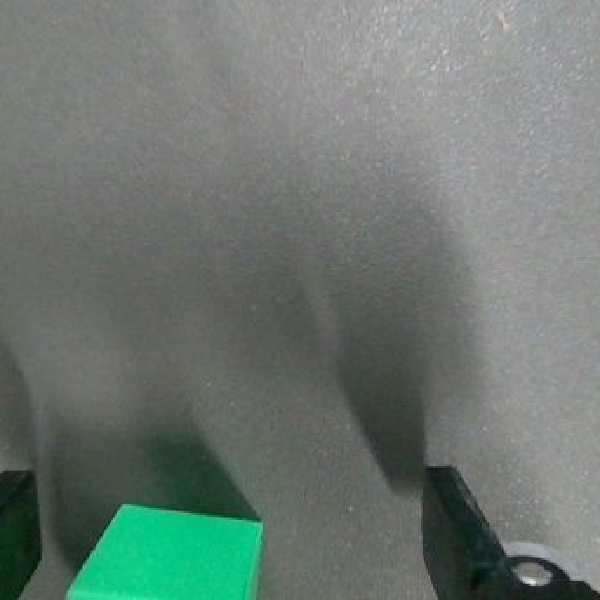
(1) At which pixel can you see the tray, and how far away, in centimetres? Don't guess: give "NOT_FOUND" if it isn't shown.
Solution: NOT_FOUND
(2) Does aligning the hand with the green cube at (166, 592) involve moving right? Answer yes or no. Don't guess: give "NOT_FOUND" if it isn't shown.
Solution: No
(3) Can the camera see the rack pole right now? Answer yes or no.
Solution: No
